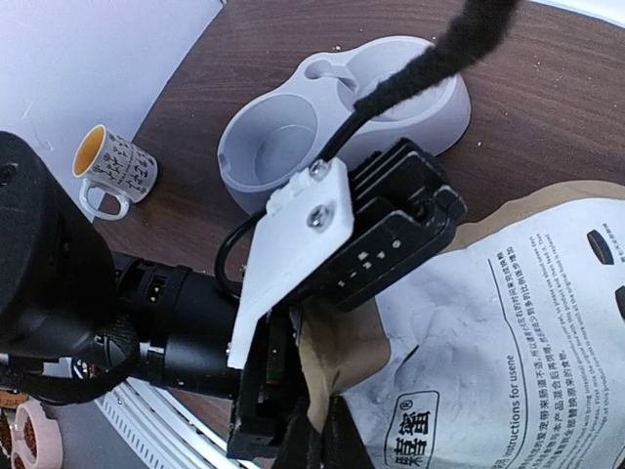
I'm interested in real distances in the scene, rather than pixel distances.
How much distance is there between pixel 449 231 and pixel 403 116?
0.303 metres

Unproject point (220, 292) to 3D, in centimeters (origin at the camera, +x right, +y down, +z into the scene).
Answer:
(-4.1, 2.5, 13.4)

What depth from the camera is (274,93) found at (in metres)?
0.372

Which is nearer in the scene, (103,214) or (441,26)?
(441,26)

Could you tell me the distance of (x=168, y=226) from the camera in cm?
44.5

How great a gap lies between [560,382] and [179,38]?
0.794 metres

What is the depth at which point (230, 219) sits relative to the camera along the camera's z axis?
0.403 metres

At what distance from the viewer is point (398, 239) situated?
0.080 meters

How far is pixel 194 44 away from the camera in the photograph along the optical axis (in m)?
0.595

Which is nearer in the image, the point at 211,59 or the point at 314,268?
the point at 314,268

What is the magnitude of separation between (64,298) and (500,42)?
484 millimetres

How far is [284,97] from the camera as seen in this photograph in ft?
1.213

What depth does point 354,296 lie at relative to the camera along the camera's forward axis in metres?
0.094

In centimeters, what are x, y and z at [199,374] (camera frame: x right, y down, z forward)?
(-4.6, 5.6, 11.7)

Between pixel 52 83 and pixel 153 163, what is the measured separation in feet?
0.902

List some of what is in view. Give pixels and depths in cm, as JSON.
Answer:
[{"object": "mug", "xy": [115, 168], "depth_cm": 41.1}, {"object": "grey double bowl", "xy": [256, 191], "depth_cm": 33.4}]

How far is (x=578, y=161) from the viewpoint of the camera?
26.5cm

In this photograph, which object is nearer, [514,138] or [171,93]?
[514,138]
